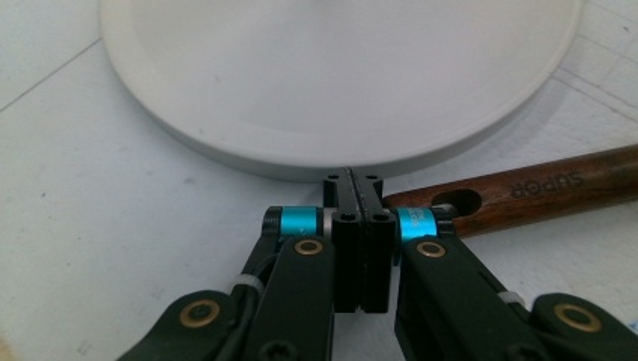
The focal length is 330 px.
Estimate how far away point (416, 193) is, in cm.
9.3
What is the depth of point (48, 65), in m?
0.145
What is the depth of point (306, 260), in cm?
6.1
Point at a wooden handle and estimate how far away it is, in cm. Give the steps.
Location: (534, 193)
Opposite edges: (510, 170), (521, 225)
Apparent size = √((521 - 510)² + (225 - 170)²) = 56 px
Actual size ≈ 1.6 cm
Distance = focal length · actual size / apparent size = 330 · 1.6 / 56 = 9.4 cm
